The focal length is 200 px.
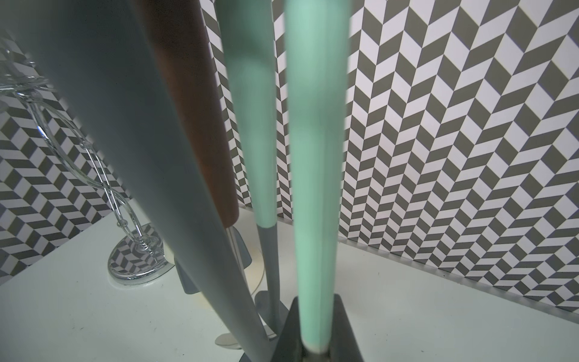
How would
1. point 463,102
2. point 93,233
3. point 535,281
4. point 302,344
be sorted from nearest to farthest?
point 302,344 < point 463,102 < point 535,281 < point 93,233

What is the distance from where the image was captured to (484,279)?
0.387 metres

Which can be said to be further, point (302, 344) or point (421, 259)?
point (421, 259)

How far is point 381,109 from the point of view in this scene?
0.299 metres

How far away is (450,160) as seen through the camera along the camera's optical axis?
0.298m

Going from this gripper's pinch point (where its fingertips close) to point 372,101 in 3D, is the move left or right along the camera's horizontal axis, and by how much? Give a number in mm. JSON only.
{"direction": "right", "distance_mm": 104}

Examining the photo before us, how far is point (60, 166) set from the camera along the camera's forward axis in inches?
18.00

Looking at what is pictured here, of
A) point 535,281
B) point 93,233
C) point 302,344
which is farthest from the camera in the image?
point 93,233

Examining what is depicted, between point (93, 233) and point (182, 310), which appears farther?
point (93, 233)

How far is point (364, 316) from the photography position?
358mm

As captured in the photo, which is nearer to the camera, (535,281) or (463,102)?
(463,102)

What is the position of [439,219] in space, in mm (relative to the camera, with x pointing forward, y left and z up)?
(361, -251, -54)

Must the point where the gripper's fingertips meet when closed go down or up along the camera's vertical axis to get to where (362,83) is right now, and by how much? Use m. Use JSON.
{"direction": "up", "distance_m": 0.189}

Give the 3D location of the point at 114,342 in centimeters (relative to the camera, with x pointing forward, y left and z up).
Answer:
(32.4, 29.6, -23.2)

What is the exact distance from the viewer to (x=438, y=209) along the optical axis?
34.9 centimetres

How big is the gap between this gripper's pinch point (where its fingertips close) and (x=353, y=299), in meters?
0.333

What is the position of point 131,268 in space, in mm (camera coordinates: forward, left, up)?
(406, 336, -153)

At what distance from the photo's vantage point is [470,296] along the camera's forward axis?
0.387 m

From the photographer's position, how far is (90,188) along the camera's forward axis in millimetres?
516

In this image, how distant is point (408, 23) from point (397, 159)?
0.170 meters

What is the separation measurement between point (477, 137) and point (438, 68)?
0.339 feet

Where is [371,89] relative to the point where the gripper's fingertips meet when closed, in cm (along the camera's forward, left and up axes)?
(19.4, -9.9, 18.1)

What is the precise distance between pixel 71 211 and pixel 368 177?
2.282 feet

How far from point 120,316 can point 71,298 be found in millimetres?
116

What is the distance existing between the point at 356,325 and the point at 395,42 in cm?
39.9

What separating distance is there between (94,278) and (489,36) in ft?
2.338

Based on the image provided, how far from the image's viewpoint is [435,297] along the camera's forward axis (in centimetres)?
38.4
